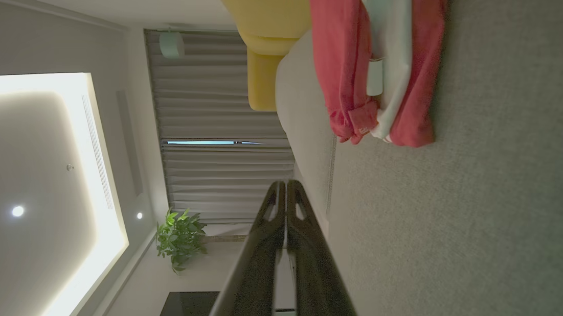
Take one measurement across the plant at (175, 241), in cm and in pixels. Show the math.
Actual span ~ 75.7 cm
Opposite edges: (158, 254), (202, 222)
Span in the image = sqrt((202 - 158)**2 + (254 - 222)**2) = 54 px
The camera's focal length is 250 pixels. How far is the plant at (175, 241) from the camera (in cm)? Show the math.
Distance = focal length * actual span / span in the image = 250 * 75.7 / 54 = 350.5 cm
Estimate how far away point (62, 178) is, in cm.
238.1
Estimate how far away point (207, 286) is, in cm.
305.8
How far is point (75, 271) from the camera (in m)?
2.470
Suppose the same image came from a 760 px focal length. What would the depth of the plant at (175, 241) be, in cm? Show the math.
Distance = focal length * actual span / span in the image = 760 * 75.7 / 54 = 1065.4 cm
